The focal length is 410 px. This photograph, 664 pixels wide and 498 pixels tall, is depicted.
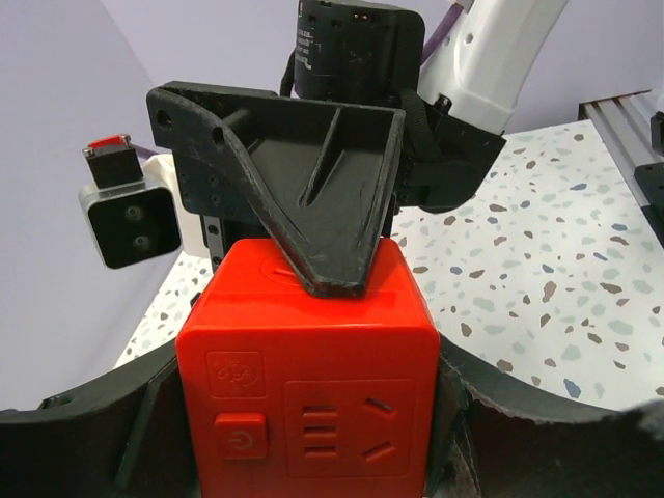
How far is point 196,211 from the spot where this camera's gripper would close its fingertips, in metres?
0.086

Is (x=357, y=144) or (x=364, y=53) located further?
(x=364, y=53)

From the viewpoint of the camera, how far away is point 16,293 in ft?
1.644

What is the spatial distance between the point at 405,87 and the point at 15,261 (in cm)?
53.1

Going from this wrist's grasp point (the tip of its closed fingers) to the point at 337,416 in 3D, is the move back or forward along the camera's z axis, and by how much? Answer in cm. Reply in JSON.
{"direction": "back", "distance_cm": 5.3}

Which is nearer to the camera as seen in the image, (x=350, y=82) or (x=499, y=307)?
(x=350, y=82)

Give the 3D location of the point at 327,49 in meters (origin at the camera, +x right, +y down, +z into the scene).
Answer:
(-0.006, -0.107, 0.211)

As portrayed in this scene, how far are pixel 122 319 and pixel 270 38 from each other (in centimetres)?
52.4

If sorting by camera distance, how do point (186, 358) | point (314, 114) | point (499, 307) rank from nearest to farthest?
point (186, 358) < point (314, 114) < point (499, 307)

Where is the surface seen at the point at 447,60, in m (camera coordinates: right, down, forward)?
(0.068, -0.119, 0.249)

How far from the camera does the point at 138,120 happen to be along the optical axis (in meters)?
0.723

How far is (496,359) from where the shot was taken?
1.353 ft

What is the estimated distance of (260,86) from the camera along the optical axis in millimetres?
741

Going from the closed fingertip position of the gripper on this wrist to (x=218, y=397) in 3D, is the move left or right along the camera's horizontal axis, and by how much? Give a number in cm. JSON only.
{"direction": "left", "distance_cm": 2.0}

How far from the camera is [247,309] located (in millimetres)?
96

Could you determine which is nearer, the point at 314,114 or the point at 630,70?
the point at 314,114

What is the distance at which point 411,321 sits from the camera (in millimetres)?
90

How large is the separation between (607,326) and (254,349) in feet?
1.396

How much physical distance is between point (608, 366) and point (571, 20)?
50.9 centimetres

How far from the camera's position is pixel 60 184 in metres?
0.571

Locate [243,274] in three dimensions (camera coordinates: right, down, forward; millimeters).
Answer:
(-26, 6, 109)

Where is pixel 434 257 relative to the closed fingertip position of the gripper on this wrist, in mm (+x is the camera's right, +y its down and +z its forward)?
(135, -17, 390)

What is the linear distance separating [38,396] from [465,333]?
538 mm

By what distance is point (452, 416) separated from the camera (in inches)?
3.26

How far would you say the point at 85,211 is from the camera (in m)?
0.195

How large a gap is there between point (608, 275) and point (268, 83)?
616mm

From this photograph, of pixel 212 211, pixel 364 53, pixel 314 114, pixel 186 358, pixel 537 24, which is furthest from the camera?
pixel 537 24
